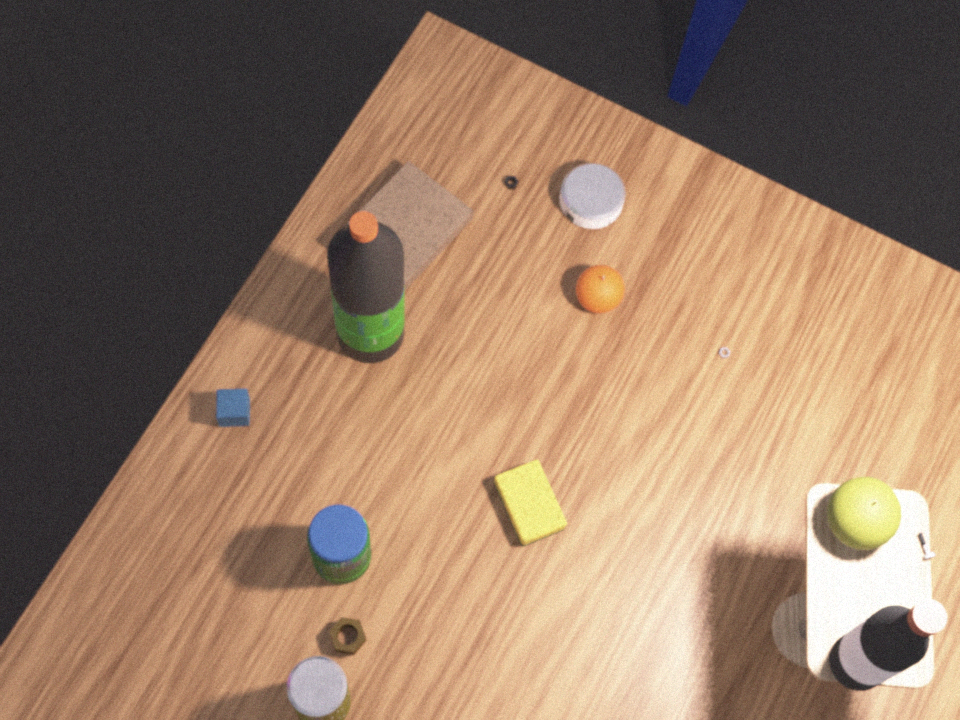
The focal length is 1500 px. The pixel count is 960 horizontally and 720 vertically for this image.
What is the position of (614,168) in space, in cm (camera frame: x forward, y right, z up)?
(203.4, 18.3, 26.0)

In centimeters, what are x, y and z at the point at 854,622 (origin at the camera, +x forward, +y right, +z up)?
(155.9, 39.0, -27.3)

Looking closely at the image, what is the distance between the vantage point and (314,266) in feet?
6.438

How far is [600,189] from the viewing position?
1.982 metres

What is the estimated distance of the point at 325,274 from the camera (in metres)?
1.959

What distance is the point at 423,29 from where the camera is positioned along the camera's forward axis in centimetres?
210.2

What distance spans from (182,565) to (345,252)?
444mm

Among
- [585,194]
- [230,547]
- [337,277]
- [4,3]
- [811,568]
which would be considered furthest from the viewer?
[4,3]

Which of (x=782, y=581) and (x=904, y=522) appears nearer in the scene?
(x=904, y=522)

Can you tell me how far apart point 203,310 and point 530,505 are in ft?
4.297

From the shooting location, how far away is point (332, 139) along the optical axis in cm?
310.7

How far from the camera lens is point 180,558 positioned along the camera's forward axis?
181.4cm

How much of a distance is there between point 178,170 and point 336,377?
1.303 m

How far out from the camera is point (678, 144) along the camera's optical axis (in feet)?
6.733

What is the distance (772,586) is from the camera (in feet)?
6.014

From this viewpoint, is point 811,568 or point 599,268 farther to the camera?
point 599,268

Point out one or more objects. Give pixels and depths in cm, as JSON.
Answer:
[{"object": "cube", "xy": [233, 407], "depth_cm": 184.7}, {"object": "can", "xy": [319, 690], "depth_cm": 164.4}]

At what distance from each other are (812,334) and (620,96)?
133.2 cm
